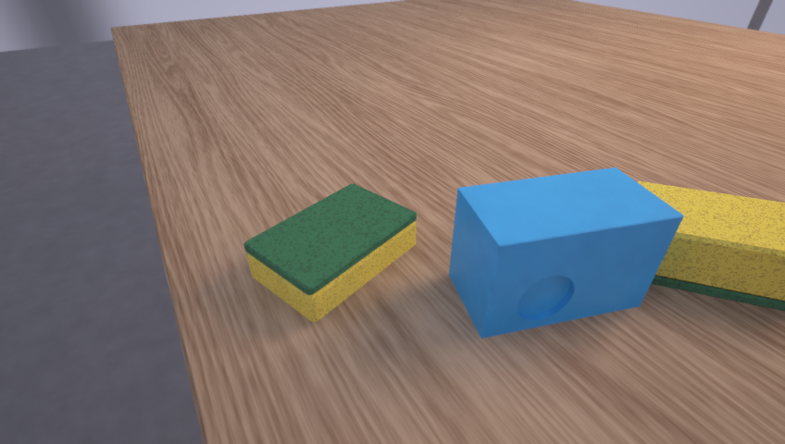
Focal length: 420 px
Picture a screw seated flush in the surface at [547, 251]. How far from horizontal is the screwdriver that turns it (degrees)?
0°
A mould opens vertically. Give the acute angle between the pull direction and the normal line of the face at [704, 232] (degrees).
1°
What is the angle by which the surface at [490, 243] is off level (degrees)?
89°
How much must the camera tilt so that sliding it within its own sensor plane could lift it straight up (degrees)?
36°
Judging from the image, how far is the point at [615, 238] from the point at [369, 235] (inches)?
5 in
